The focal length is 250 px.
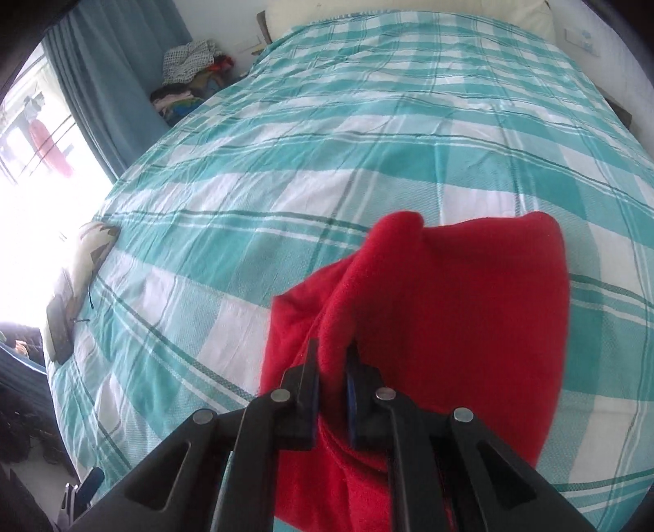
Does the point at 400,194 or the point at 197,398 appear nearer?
the point at 197,398

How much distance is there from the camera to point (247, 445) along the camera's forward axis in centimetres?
5.1

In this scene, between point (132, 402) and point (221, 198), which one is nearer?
point (132, 402)

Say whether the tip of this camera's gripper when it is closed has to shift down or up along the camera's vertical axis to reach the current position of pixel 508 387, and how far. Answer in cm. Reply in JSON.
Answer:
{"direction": "down", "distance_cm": 1.9}

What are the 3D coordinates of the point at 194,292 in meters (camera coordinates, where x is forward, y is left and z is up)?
(0.244, 0.146, -0.012)

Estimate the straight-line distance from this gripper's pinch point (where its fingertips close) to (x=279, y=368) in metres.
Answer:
0.053

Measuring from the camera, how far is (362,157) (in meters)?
0.267

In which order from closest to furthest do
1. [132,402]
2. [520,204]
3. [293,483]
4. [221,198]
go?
1. [293,483]
2. [520,204]
3. [132,402]
4. [221,198]

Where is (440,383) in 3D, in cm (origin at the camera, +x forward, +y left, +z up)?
(11.4, -5.7, -5.2)

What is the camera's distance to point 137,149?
44.46 inches

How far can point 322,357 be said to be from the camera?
95mm

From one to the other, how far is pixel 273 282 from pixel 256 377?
8.4 centimetres

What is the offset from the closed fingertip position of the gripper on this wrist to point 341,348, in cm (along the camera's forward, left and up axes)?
(-3.1, -0.3, 1.0)

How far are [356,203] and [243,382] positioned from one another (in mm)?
190

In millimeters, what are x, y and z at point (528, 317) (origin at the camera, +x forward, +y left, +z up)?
(112, -115, -21)

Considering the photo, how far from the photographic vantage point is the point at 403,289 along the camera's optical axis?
0.135 meters

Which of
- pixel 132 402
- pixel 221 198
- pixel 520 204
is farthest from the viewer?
pixel 221 198

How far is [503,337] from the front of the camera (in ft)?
0.371

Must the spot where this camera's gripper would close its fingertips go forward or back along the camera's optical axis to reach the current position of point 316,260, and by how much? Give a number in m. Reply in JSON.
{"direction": "forward", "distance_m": 0.087}

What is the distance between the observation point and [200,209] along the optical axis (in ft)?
1.047

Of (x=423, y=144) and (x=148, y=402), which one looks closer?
(x=148, y=402)

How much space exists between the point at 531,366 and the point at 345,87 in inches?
24.50

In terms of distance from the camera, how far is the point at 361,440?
6.1cm

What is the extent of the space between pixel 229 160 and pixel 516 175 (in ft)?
1.386

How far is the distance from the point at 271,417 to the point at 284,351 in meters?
0.104

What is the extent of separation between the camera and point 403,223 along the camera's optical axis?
124 millimetres

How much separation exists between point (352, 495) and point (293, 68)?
3.994ft
